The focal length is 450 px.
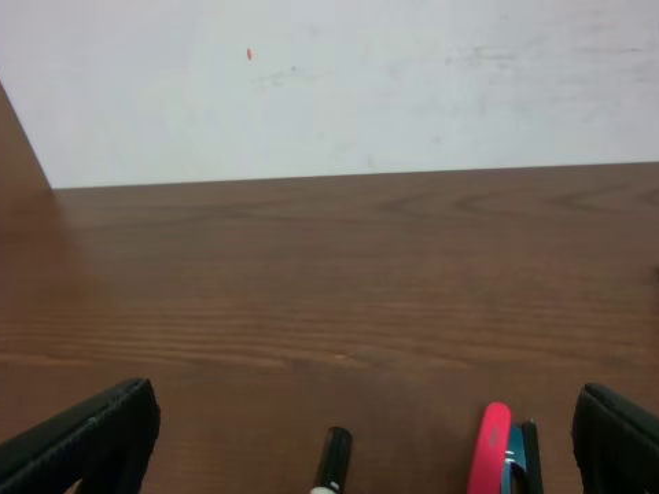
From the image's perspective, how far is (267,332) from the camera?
363 millimetres

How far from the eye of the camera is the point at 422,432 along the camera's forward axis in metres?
0.269

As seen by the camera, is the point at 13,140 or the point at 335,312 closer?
the point at 335,312

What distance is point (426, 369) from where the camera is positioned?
0.310m

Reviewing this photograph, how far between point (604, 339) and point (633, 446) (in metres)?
0.286

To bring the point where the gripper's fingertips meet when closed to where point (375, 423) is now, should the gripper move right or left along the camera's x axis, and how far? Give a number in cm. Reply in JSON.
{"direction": "right", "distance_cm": 2.3}

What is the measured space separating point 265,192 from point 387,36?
24.4 cm

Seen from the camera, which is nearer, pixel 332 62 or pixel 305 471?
pixel 305 471

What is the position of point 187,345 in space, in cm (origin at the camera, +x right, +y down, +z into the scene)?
(-11.2, 7.8, 36.3)

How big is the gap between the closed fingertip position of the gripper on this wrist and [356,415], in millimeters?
205

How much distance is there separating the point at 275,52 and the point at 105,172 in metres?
0.308

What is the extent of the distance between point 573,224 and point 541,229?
1.37 inches

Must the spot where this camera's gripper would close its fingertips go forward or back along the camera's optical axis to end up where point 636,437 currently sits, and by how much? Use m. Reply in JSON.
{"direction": "back", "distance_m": 0.026}

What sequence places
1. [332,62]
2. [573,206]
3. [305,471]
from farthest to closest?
[332,62] > [573,206] > [305,471]

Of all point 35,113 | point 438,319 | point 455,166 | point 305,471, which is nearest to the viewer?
point 305,471

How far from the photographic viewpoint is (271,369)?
329 mm

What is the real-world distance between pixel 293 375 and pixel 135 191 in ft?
1.462

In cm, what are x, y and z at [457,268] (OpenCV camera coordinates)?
(11.9, 2.0, 40.4)

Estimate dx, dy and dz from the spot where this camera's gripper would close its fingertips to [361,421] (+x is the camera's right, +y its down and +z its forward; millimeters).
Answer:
(15, 77, 186)

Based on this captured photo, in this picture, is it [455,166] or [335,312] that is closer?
[335,312]

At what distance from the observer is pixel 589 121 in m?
0.512

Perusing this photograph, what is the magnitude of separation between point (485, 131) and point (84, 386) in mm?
486

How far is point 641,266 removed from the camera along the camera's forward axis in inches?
14.71

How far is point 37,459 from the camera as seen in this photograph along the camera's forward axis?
67 millimetres

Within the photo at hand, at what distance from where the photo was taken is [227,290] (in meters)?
0.420

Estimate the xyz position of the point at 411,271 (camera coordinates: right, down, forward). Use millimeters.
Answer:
(76, 22, 411)

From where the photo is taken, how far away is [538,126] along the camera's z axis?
523 mm
